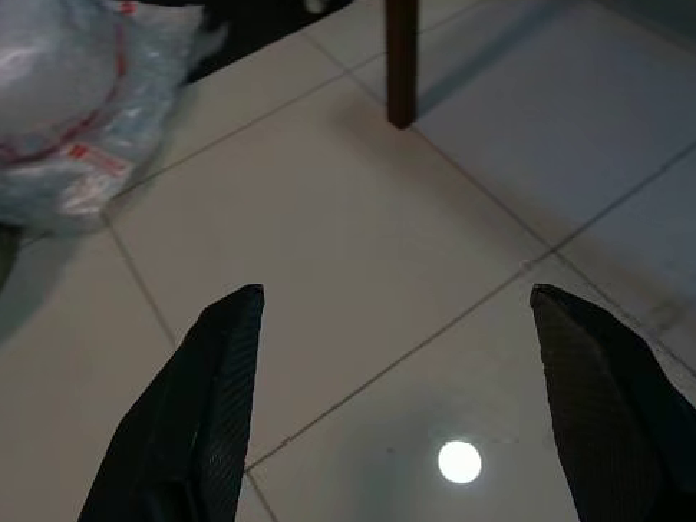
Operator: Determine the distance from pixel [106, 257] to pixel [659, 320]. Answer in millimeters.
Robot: 841
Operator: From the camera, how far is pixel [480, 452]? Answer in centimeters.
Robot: 75.2
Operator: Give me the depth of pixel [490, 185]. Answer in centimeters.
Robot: 96.1
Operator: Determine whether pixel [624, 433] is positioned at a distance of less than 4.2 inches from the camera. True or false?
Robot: true
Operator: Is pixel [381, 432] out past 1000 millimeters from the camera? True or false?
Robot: false
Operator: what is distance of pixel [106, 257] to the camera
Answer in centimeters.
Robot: 95.0
